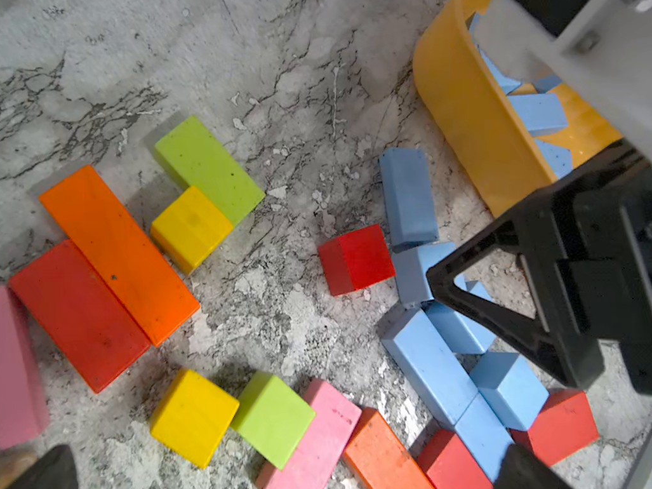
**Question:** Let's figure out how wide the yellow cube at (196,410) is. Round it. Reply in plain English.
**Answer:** The span of the yellow cube at (196,410) from edge to edge is 3 centimeters.

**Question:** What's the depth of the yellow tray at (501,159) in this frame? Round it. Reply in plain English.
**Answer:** From the viewpoint of this photo, the yellow tray at (501,159) is 27 centimeters away.

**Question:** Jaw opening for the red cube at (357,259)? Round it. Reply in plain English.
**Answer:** The real-world width of the red cube at (357,259) is close to 4 centimeters.

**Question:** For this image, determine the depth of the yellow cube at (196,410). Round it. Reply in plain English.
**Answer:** The yellow cube at (196,410) appears at a camera distance of 19 centimeters.

